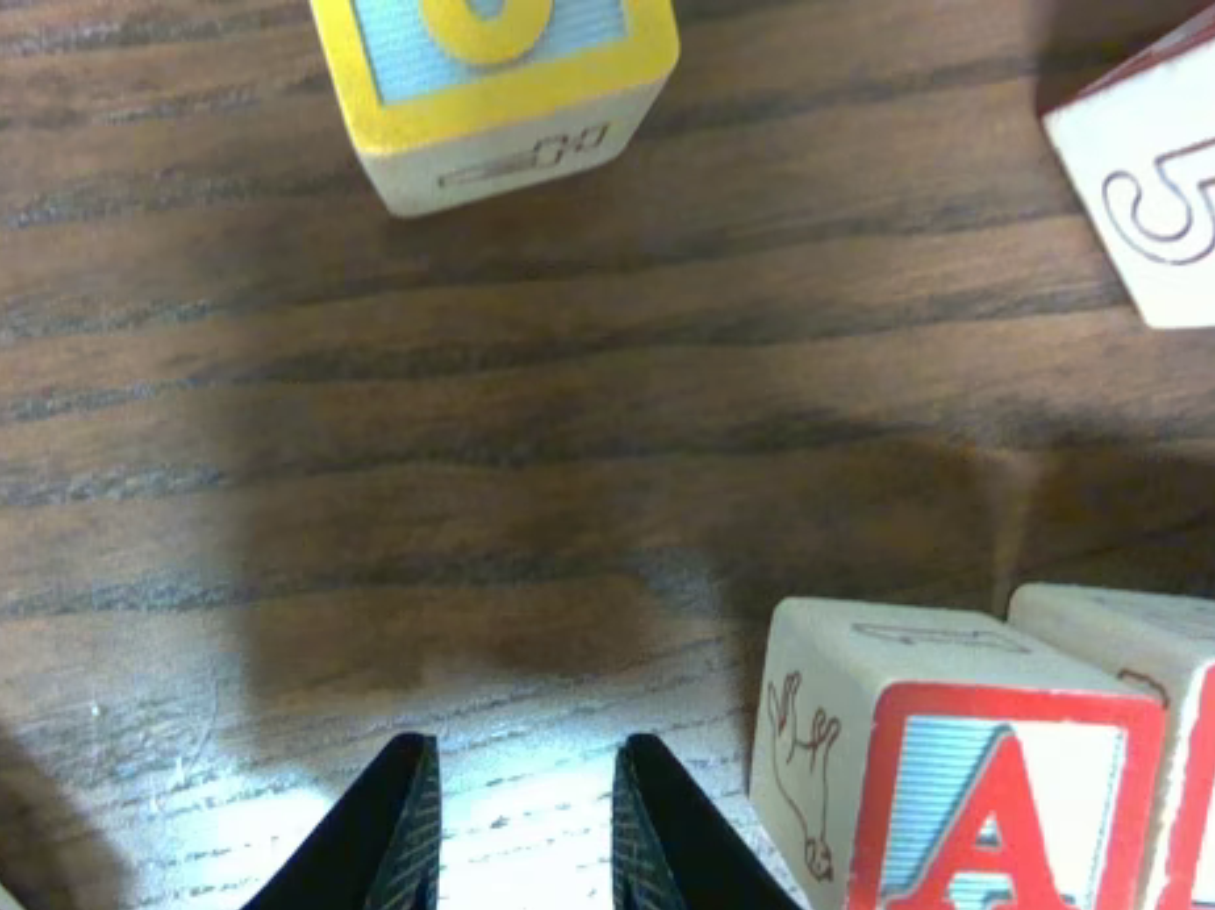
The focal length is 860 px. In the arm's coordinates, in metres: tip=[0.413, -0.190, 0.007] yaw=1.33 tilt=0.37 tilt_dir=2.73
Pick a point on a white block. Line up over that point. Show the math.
White block: pixel (1205, 140)
Spot straight below the gripper: (504, 724)
Gap right in the image ≈ 0.070 m
Gap up in the image ≈ 0.068 m
Image right, in the arm's axes = (cos(yaw), sin(yaw)) = (cos(1.33), sin(1.33)) = (0.238, 0.971)
Image up, in the arm's axes = (-sin(yaw), cos(yaw)) = (-0.971, 0.238)
Move = gap right × image right + gap up × image up = 0.070 × (0.238, 0.971) + 0.068 × (-0.971, 0.238) = (-0.049, 0.084) m
New position = tip + move = (0.413, -0.190) + (-0.049, 0.084) = (0.364, -0.106) m
Length of the move = √((-0.049)² + 0.084²) = 0.097 m
Lined up to begin with (within 0.02 m)? 0.097 ≥ 0.02, so no
